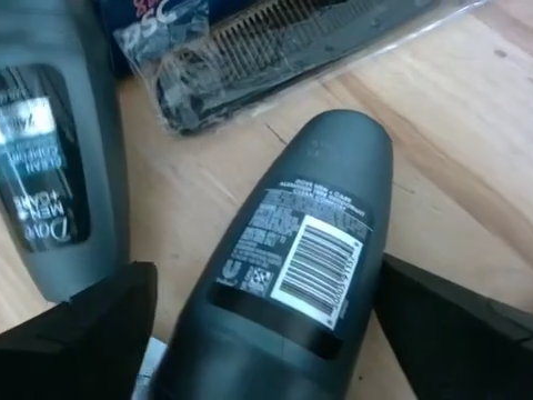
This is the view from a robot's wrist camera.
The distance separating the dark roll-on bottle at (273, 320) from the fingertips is 39 mm.
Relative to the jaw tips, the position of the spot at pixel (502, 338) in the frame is lower.
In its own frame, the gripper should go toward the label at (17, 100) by 61 mm to the left and 49 mm up.
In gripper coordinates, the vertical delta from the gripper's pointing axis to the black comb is 66 mm up.
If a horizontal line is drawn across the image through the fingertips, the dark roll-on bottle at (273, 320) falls below it.
